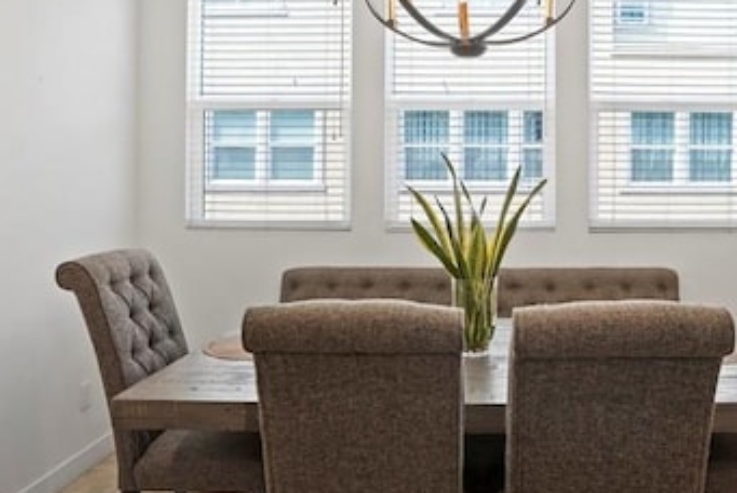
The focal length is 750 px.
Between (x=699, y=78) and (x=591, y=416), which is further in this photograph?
(x=699, y=78)

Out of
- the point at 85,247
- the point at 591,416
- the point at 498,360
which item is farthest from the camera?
the point at 85,247

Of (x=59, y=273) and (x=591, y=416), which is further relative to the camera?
(x=59, y=273)

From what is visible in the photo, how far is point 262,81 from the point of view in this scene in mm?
4004

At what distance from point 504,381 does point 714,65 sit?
246cm

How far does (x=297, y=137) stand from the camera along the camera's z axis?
3.99 metres

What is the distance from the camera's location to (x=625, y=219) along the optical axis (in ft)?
12.2

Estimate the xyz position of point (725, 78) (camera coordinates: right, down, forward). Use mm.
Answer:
(1869, -873, 3614)

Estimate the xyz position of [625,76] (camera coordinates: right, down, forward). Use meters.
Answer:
(1.34, -0.88, 3.67)

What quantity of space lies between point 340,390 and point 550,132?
2382 millimetres

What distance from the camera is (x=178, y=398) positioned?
2102 mm

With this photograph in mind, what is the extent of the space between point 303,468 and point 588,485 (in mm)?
663

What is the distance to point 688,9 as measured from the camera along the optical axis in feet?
11.8

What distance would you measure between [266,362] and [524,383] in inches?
22.7

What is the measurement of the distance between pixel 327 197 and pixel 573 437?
8.12 feet

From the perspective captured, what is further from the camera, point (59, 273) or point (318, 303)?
point (59, 273)

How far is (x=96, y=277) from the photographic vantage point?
8.00 ft

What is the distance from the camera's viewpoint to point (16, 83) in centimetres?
308

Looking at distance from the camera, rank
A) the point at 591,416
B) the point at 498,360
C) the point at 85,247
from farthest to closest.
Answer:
the point at 85,247 → the point at 498,360 → the point at 591,416

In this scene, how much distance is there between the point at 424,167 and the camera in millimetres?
3871

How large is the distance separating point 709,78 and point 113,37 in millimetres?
3017

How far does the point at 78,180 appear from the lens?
3.56 m

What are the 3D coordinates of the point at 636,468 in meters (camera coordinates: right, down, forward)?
(0.62, 0.51, 1.69)
